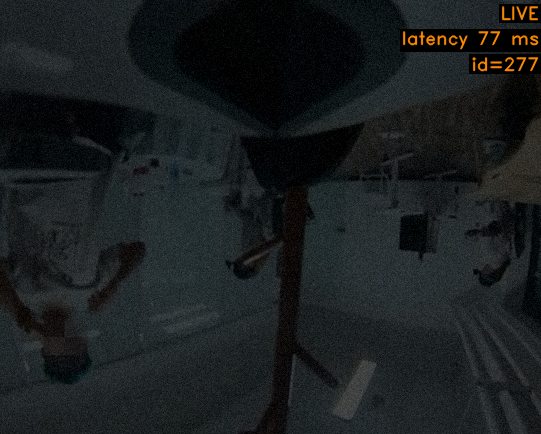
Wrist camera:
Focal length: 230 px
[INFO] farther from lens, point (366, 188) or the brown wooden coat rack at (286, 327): Point (366, 188)
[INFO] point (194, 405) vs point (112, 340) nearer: Point (112, 340)
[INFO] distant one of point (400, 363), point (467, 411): Point (400, 363)
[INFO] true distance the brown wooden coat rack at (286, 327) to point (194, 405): 3.40 metres
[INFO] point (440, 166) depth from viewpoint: 3.07 metres
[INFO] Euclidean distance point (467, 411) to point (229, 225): 4.12 metres
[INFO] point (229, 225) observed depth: 3.16 metres
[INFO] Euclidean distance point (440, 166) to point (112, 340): 4.78 metres
